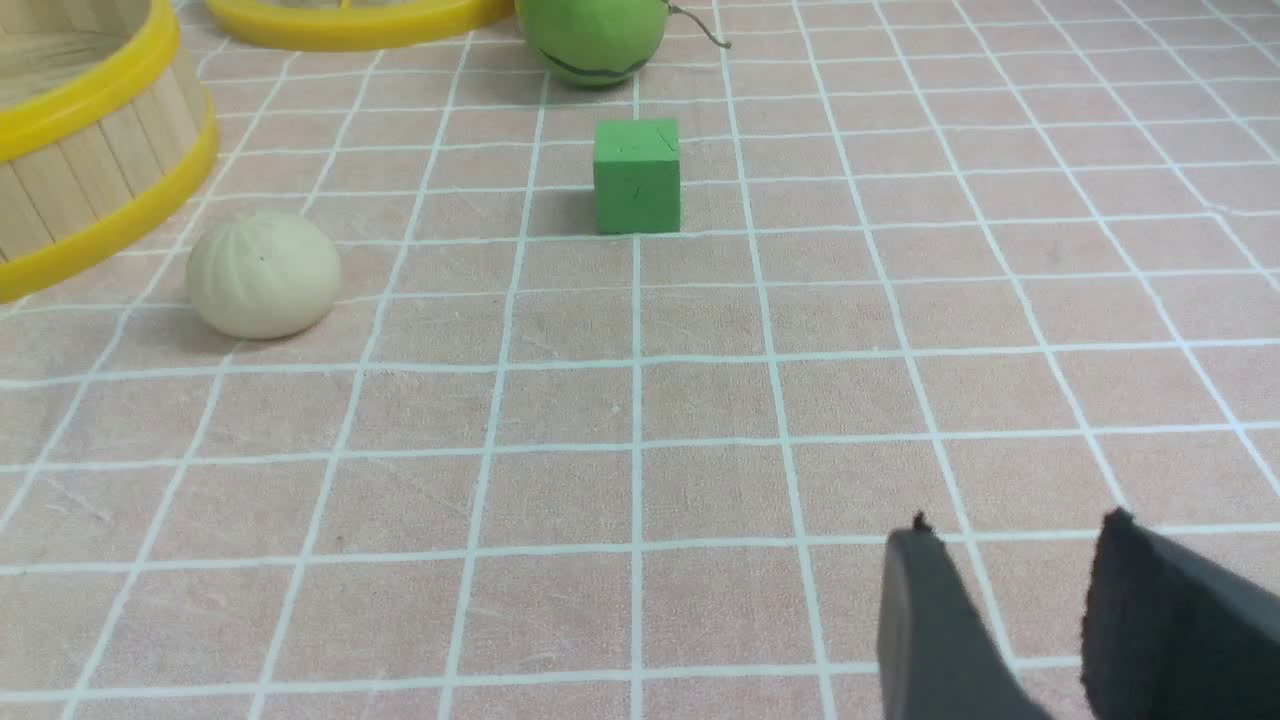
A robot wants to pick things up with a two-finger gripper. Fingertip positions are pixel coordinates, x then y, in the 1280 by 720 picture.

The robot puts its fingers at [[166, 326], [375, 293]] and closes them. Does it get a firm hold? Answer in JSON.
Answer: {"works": true}

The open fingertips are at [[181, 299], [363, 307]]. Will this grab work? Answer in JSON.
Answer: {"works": true}

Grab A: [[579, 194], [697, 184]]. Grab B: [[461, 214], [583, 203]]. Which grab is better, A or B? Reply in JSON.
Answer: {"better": "A", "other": "finger_hits_object"}

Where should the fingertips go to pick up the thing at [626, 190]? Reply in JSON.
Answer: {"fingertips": [[573, 197], [704, 193]]}

